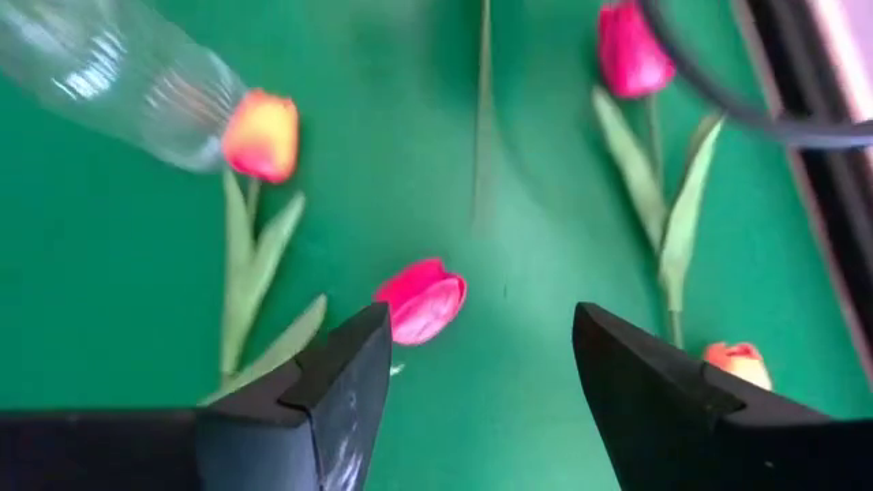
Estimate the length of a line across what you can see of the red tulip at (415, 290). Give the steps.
True size: about 4.0 cm
Edges: (401, 270), (443, 329)
Apparent size = sqrt((443 - 401)^2 + (329 - 270)^2) = 72 px
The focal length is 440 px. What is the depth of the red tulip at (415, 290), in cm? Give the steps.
Depth = focal length * true size / apparent size = 440 * 4.0 / 72 = 24.4 cm
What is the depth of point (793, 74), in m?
0.248
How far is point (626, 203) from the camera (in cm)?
25.3
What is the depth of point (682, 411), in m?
0.064
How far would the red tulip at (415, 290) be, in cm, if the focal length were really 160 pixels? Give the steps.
Depth = focal length * true size / apparent size = 160 * 4.0 / 72 = 8.9 cm
